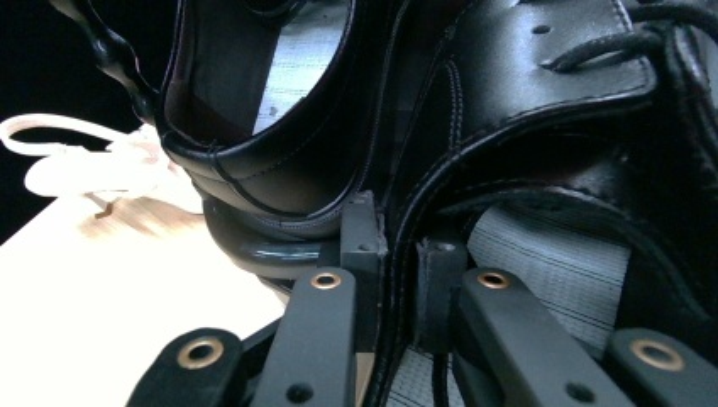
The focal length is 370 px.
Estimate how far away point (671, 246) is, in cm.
7.1
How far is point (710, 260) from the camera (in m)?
0.071
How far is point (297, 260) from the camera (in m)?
0.192
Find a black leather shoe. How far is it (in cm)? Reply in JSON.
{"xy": [275, 177], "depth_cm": 13.2}
